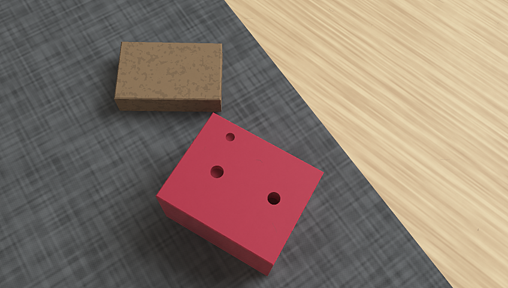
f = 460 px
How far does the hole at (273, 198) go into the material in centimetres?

1.2

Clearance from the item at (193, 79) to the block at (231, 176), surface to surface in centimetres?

2.3

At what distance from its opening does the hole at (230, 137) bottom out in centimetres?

0.3

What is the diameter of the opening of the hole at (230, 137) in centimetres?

0.6

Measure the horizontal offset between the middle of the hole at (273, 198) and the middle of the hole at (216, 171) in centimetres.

3.6

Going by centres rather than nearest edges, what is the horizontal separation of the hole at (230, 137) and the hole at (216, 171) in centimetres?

2.3

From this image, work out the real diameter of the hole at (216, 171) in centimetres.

0.8

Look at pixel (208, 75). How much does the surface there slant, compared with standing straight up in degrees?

90

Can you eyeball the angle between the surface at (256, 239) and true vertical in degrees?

90

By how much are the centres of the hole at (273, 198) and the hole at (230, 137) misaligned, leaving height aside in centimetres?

4.5

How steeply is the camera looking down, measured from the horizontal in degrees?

67

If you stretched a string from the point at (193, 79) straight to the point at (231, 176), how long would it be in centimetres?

8.9

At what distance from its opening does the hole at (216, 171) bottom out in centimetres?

0.6

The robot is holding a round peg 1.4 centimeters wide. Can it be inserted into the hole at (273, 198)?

No

